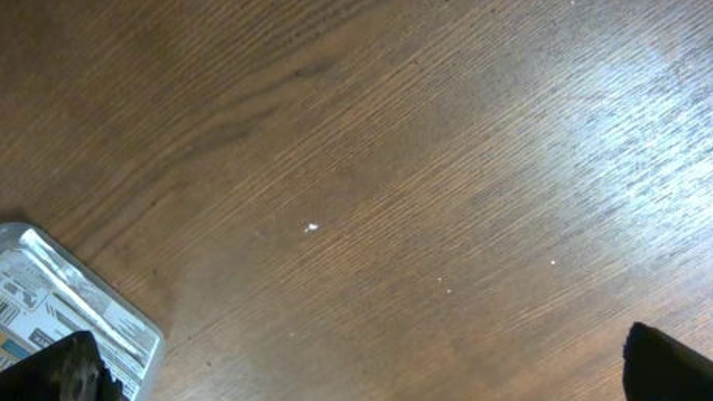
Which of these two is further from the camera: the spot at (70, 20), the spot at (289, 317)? The spot at (289, 317)
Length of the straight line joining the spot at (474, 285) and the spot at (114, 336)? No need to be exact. 20 cm
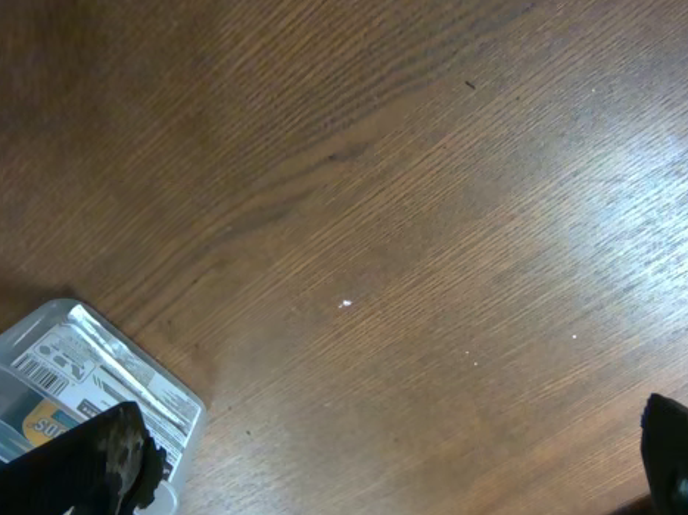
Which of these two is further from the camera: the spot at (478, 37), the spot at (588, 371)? The spot at (588, 371)
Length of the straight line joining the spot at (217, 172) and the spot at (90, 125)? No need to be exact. 6 cm
